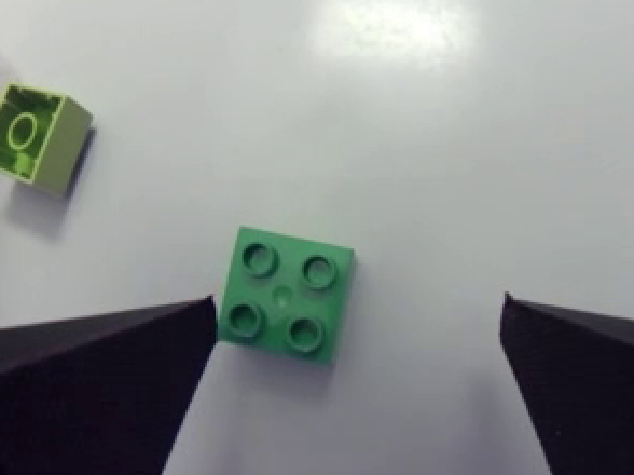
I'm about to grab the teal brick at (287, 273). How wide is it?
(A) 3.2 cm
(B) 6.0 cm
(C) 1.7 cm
A
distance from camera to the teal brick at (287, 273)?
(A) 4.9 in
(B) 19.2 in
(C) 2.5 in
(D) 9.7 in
A
